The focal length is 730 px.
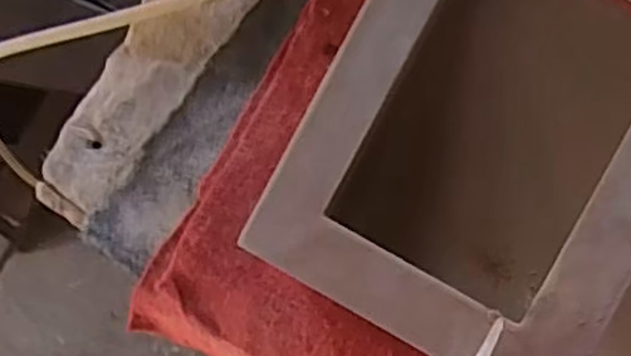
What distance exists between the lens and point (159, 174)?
0.474m

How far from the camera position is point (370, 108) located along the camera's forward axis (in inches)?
12.26

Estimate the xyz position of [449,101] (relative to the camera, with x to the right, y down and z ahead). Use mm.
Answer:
(77, -44, 411)

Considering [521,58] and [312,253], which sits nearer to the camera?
[312,253]

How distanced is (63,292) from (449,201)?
1.047m

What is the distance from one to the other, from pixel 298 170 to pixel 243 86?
0.156 metres

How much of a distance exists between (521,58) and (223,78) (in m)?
0.181

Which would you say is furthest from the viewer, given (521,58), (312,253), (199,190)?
(199,190)

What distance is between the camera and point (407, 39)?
0.307 m

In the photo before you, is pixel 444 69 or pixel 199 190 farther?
pixel 199 190

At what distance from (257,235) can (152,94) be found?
0.189 meters

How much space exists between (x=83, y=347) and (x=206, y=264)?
95.6cm

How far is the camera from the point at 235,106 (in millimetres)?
462

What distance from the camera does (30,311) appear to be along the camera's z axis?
134.8cm

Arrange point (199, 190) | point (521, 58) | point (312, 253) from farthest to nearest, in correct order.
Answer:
point (199, 190) > point (521, 58) > point (312, 253)

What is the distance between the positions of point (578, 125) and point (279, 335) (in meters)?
0.213

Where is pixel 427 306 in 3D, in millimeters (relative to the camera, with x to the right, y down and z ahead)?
(48, 54, 303)

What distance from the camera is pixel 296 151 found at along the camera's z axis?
1.050ft

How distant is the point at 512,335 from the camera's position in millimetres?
293

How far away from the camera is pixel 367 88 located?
311 millimetres

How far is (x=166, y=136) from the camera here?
470 mm

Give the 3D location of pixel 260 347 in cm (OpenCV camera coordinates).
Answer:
(-3.0, 10.1, 45.0)
